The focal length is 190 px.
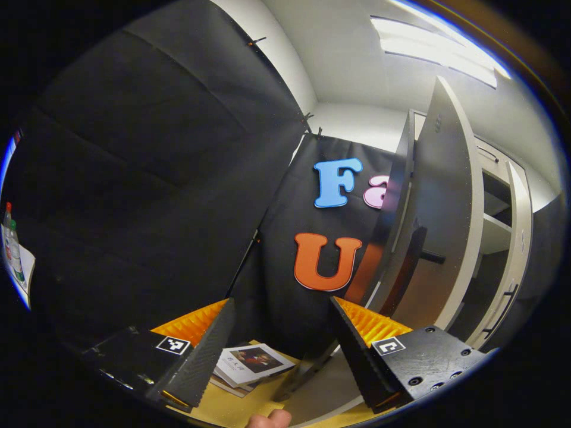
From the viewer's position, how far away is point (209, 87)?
1.382 feet

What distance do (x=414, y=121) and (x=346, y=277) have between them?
72.1 centimetres

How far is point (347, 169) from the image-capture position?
0.92 m

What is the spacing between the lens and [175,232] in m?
0.51

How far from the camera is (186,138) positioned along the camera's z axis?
44.8 centimetres

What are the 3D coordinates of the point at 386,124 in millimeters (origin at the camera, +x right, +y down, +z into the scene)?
(1004, -1009, 1494)

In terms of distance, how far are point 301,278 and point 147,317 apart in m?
0.66

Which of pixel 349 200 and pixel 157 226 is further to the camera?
pixel 349 200

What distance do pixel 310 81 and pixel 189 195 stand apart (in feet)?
6.44

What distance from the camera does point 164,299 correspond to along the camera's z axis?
0.50 m

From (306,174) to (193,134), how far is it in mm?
630

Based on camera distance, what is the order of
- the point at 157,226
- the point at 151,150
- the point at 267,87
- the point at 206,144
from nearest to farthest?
the point at 151,150
the point at 157,226
the point at 206,144
the point at 267,87

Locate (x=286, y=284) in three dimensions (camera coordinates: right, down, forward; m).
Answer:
(0.007, 0.352, 0.784)

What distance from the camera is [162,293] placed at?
488mm

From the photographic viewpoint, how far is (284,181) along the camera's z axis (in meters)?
0.97

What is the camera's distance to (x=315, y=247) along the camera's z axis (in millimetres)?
823

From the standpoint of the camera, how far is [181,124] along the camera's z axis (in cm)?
41.3

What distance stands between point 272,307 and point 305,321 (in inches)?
6.51

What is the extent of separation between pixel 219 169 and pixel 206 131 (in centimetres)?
15.4

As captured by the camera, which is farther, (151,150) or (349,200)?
(349,200)

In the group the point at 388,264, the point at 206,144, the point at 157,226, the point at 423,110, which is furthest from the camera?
the point at 423,110

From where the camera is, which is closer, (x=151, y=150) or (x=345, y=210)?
(x=151, y=150)

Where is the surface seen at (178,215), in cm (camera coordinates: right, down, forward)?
(-31.9, 0.4, 50.2)
